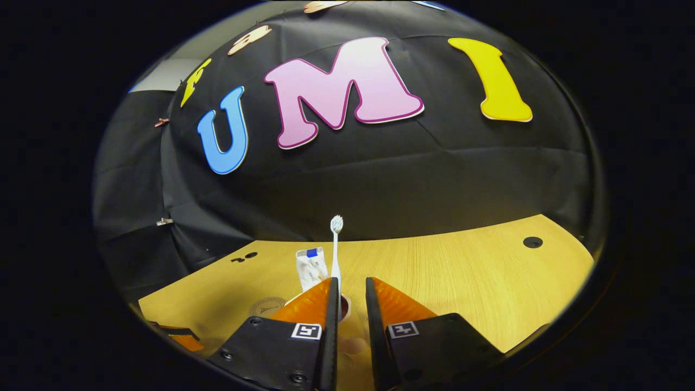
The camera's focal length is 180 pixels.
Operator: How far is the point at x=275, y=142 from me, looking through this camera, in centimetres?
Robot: Roughly 40.6 cm
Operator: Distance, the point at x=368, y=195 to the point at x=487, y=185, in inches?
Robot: Roughly 11.7 in
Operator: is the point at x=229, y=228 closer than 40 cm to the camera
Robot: No
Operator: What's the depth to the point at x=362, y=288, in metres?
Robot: Roughly 0.281 m
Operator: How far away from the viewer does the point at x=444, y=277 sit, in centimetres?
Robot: Roughly 24.3 cm
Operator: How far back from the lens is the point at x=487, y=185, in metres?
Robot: Roughly 0.311 m
